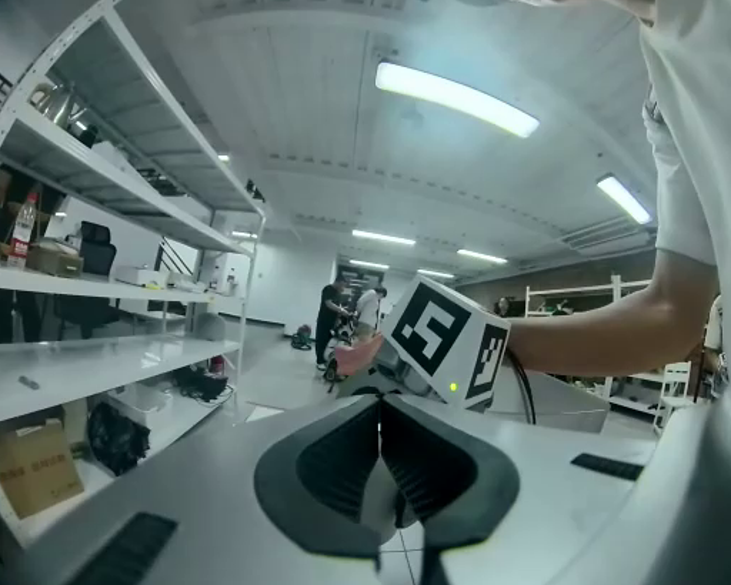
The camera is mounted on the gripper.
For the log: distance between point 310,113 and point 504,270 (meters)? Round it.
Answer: 5.42
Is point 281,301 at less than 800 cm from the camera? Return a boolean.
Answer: true
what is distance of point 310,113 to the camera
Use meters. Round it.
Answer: 1.84
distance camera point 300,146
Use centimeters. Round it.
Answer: 240
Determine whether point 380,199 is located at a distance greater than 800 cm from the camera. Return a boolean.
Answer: false
